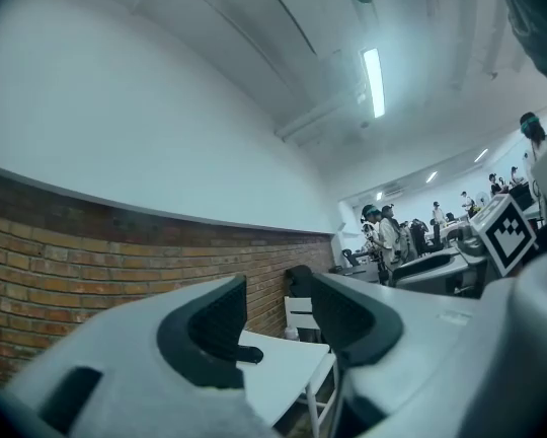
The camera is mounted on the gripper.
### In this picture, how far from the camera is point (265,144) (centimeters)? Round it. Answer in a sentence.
Seen from the camera, point (265,144) lies at a depth of 160cm.

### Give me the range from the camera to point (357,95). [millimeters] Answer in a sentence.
The distance from the camera to point (357,95) is 1323mm.

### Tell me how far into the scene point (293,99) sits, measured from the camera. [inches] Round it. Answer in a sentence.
Relative to the camera, point (293,99) sits at a depth of 70in.

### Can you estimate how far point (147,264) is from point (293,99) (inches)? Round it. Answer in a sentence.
The distance from point (293,99) to point (147,264) is 94in.

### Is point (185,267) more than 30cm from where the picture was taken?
yes

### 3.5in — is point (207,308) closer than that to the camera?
yes

